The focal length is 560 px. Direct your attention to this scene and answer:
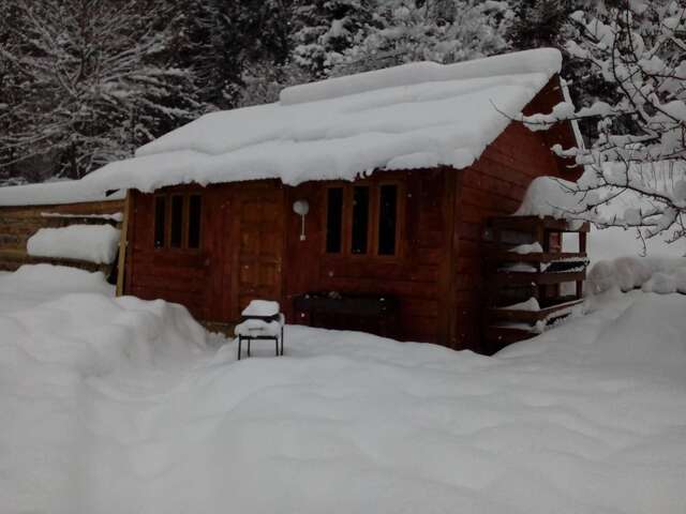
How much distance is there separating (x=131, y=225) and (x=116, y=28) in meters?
10.4

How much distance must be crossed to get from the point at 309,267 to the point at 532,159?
452 cm

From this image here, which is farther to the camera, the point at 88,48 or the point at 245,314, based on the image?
the point at 88,48

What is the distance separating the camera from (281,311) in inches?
344

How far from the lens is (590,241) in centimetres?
1374

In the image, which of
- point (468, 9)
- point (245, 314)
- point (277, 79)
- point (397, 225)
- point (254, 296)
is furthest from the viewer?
point (277, 79)

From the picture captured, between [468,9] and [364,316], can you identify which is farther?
[468,9]

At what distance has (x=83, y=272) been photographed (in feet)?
40.0

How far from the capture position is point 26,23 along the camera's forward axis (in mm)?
17828

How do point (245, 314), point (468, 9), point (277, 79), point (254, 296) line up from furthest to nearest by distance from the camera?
1. point (277, 79)
2. point (468, 9)
3. point (254, 296)
4. point (245, 314)

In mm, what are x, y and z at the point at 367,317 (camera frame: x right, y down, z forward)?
(342, 858, 7891)

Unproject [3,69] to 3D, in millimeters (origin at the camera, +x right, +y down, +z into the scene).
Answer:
(-10778, -5976, 17703)

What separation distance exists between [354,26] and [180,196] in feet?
43.2

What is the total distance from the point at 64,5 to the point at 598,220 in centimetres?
1858

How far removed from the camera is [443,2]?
60.9 ft

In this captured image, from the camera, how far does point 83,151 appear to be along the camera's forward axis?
18719mm

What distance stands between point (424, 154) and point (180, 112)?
1542 centimetres

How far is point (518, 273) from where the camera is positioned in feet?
25.1

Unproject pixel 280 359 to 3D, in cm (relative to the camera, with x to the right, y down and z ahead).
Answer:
(-65, 107, 580)

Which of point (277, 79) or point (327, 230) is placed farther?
point (277, 79)

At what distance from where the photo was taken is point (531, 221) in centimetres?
784

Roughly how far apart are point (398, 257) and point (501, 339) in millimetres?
1951

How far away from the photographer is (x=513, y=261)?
7.97 metres
